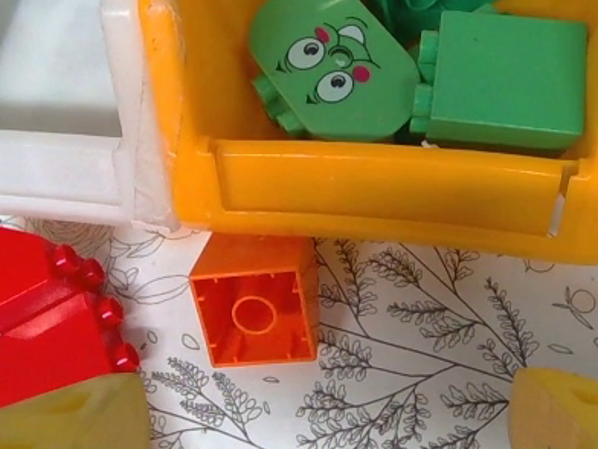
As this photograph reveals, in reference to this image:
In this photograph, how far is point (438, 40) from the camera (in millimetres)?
155

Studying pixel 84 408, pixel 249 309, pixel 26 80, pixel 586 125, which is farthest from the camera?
pixel 26 80

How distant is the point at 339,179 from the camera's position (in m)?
0.16

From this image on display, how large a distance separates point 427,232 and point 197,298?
6.6cm

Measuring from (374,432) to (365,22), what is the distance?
122 millimetres

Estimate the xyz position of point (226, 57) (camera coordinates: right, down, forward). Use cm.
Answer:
(-2.1, -4.8, 16.8)

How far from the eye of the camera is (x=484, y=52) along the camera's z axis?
0.15 m

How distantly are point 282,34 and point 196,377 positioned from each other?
11.0 centimetres

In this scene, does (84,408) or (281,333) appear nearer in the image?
(84,408)

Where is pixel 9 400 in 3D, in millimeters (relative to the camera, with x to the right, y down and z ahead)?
(-86, 52, 184)

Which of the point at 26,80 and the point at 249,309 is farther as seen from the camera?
the point at 26,80

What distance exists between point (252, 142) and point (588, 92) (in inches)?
3.43

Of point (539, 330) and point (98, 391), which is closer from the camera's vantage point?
point (98, 391)

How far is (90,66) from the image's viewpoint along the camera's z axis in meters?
0.24

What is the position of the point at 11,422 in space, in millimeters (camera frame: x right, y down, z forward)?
(-36, 25, 78)

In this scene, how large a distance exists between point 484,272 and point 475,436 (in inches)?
1.85

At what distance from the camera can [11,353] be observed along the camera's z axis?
18.9 cm

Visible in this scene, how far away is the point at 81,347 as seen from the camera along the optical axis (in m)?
0.18

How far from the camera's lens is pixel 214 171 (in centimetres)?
16.1

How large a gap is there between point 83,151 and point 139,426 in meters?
0.10

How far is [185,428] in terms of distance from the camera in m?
0.19

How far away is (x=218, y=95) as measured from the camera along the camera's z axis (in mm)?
166

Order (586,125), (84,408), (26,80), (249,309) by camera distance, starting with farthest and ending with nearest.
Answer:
(26,80) → (249,309) → (586,125) → (84,408)
